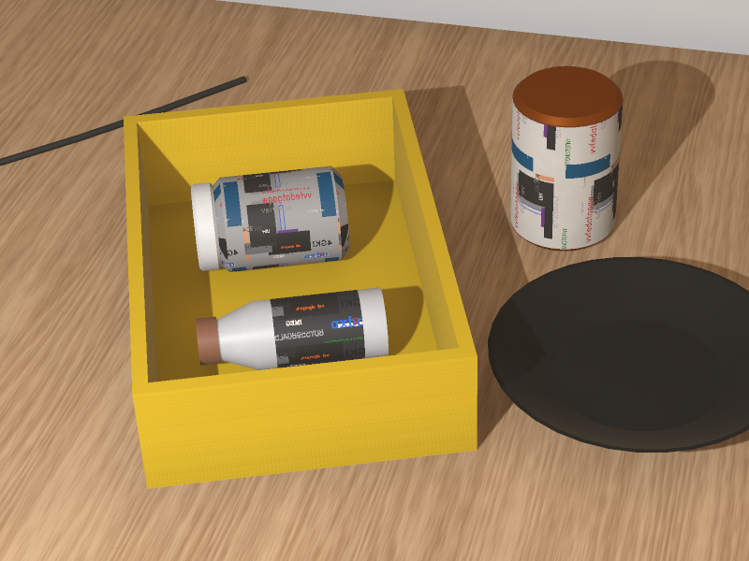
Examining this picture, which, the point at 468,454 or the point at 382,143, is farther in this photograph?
the point at 382,143

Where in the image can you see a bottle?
(297, 331)

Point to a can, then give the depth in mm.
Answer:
[565, 157], 1157 mm

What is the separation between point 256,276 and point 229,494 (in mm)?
208

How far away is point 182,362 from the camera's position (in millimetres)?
1125

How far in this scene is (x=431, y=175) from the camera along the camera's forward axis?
1289mm

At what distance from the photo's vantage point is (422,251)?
3.773ft

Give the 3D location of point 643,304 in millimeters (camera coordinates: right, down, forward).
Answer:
(178, 16, 1146)

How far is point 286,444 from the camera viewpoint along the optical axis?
3.384ft

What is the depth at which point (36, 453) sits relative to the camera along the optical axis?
106.6cm

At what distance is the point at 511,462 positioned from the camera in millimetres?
1045

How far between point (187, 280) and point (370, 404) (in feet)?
0.742

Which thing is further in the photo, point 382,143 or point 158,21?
point 158,21

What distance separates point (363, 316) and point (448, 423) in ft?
0.321

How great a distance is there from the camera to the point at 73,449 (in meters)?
1.068

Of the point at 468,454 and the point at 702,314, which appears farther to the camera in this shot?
the point at 702,314

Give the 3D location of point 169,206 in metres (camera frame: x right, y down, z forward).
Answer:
(-0.149, -0.054, 1.264)

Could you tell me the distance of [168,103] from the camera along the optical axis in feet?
4.533

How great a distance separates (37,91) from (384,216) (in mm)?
338
